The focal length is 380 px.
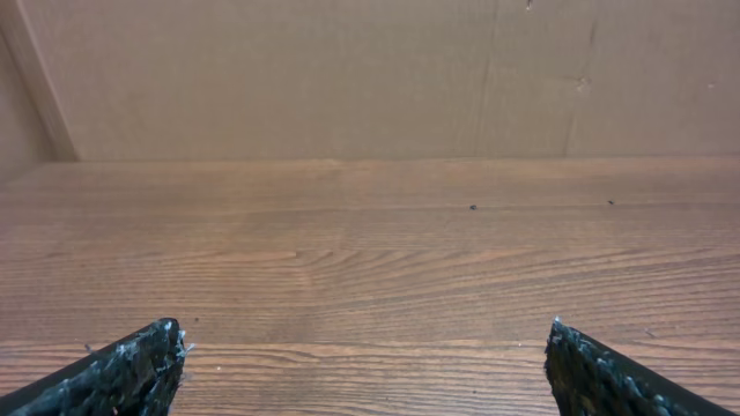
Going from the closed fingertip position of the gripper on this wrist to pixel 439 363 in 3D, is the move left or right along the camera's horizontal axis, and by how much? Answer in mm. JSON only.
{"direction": "right", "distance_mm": 52}

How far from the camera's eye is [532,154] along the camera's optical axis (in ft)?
2.02

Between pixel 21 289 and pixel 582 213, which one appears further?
pixel 582 213

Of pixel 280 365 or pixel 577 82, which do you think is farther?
pixel 577 82

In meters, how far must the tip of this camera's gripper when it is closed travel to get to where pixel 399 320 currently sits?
0.23

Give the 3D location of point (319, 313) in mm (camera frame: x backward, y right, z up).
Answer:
(-324, -44, -91)

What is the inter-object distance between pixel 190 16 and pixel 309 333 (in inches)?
18.61

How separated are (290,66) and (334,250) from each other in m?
0.30

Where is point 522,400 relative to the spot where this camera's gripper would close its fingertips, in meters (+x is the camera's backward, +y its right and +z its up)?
(-0.158, 0.104, -0.097)

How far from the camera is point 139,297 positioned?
34.5cm

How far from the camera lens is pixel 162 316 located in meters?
0.32

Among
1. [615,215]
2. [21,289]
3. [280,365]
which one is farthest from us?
[615,215]

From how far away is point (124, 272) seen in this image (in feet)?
1.23

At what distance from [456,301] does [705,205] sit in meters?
0.39

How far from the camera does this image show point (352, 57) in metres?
0.55

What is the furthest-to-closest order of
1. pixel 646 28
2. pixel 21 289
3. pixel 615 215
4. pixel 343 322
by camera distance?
1. pixel 646 28
2. pixel 615 215
3. pixel 21 289
4. pixel 343 322

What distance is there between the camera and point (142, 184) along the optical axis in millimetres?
548

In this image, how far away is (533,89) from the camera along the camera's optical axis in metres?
0.57

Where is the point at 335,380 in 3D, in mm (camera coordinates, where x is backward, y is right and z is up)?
(-269, -25, -124)

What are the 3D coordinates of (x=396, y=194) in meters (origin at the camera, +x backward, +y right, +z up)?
(-0.509, 0.033, 0.019)

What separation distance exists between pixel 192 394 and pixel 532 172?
0.51 metres

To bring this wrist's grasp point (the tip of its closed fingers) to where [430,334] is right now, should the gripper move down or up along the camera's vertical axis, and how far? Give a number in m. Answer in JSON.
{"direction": "down", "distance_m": 0.068}

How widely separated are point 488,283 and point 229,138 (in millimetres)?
458

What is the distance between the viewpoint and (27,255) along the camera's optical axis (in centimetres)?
40.2

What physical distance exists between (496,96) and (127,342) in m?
0.59

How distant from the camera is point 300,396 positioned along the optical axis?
258 mm

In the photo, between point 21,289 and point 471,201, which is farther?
point 471,201
